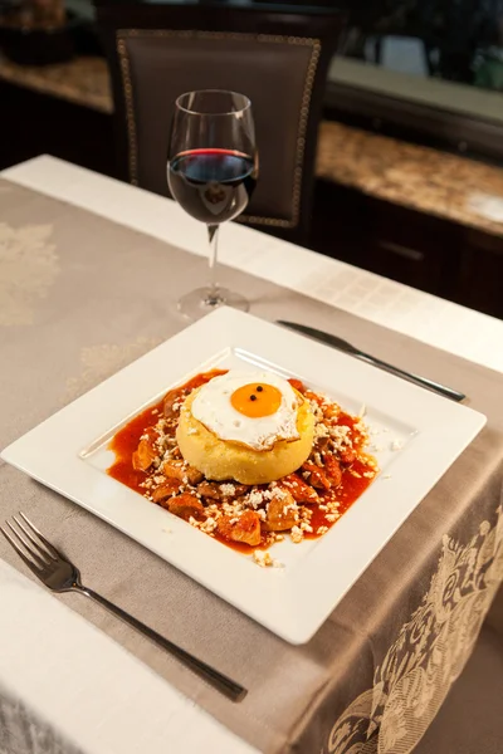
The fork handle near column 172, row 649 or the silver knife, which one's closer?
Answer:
fork handle
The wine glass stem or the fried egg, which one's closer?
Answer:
fried egg
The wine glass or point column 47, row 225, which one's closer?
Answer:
wine glass
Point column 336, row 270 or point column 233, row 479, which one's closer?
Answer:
point column 233, row 479
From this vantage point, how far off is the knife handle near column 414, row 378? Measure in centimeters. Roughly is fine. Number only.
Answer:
108
